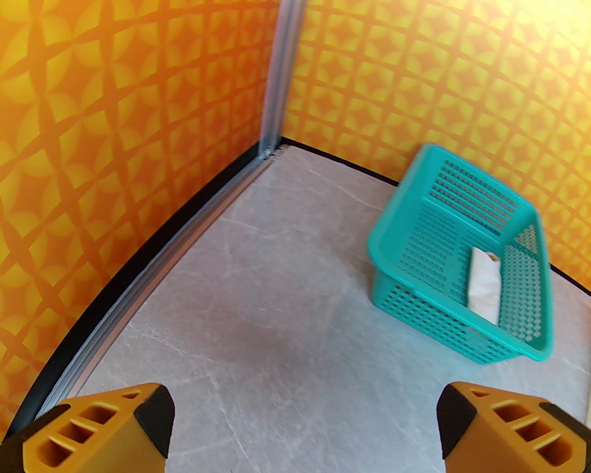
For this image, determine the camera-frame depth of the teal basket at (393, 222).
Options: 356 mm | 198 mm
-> 356 mm
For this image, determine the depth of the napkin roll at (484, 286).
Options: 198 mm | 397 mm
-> 397 mm
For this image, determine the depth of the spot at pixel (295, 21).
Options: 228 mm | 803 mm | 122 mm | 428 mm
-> 428 mm
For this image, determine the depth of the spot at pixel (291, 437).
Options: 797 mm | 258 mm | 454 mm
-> 258 mm
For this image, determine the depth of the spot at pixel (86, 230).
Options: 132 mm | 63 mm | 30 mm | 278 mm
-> 278 mm
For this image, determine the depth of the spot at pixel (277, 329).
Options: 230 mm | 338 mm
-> 338 mm
